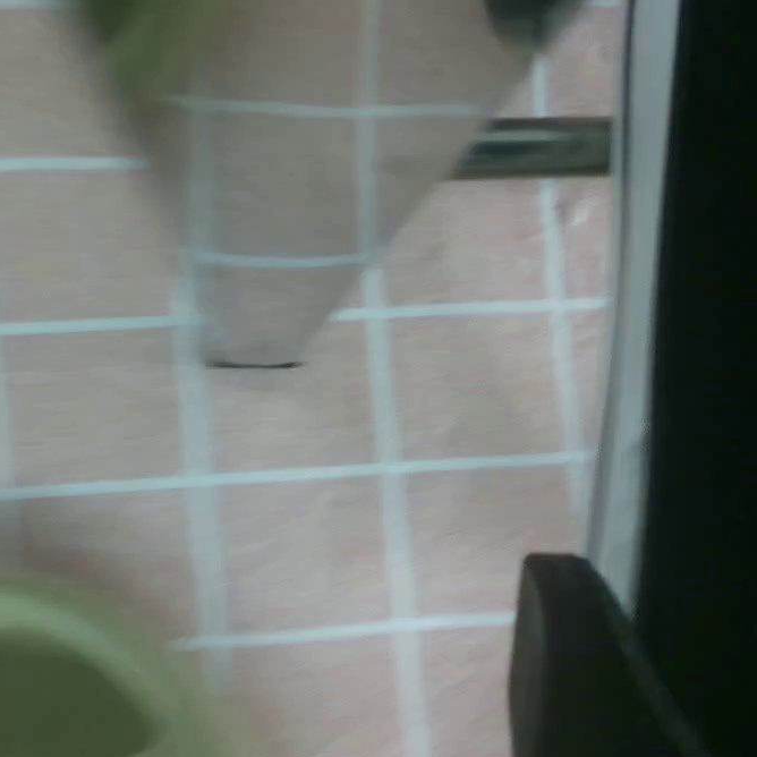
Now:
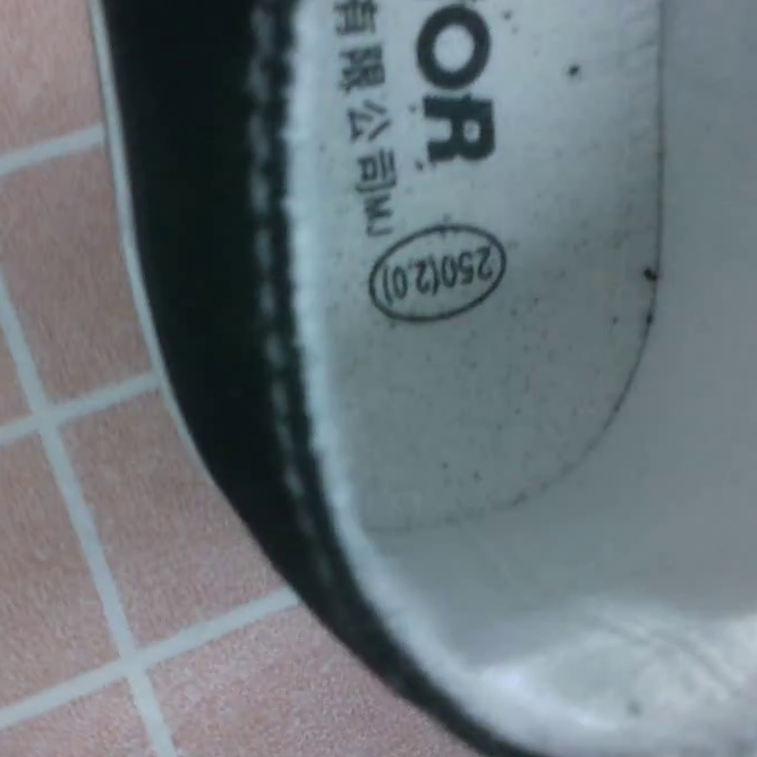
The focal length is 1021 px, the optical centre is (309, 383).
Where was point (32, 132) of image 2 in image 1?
[438, 450]
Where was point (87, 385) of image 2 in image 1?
[427, 617]
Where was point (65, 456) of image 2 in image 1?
[402, 656]
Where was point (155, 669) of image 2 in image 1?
out of view
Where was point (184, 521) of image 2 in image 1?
[459, 718]
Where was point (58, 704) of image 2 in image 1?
out of view
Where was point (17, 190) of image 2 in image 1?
[420, 484]
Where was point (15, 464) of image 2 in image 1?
[372, 652]
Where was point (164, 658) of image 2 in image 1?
out of view
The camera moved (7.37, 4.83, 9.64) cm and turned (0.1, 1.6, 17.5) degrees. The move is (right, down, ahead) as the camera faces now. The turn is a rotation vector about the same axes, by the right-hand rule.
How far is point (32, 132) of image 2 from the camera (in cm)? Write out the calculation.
Same point in image 1: (438, 450)
Lens distortion: small
With the camera's turn undone = (438, 450) rotated by (-0.1, -1.6, -17.5) degrees = (424, 414)
Shift in x = 424 - 32 = 392 px
Pixels from centre = 424 - 309 = 115 px
Depth = (focal length * move right - pixels from centre * move ahead) / shift = (1021 * 7.37 - 115 * 9.64) / 392 = (7524.77 - 1108.6) / 392 = 6416.17 / 392 = 16.4 cm
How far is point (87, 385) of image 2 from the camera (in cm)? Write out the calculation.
Same point in image 1: (427, 617)
Lens distortion: small
With the camera's turn undone = (427, 617) rotated by (-0.1, -1.6, -17.5) degrees = (464, 576)
Shift in x = 464 - 87 = 377 px
Pixels from centre = 464 - 309 = 155 px
Depth = (focal length * move right - pixels from centre * move ahead) / shift = (1021 * 7.37 - 155 * 9.64) / 377 = (7524.77 - 1494.2) / 377 = 6030.57 / 377 = 16.0 cm
